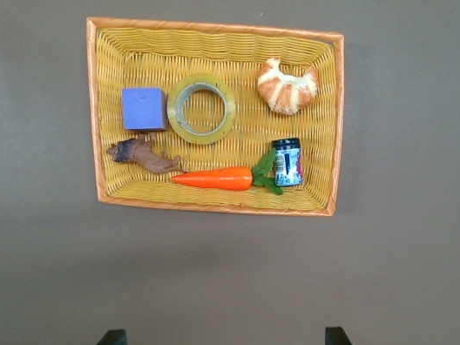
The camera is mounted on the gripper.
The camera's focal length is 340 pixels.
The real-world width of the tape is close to 11.0 centimeters.
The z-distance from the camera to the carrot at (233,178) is 57.7 centimeters.
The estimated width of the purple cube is 6.6 centimeters.
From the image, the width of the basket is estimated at 39.4 centimeters.
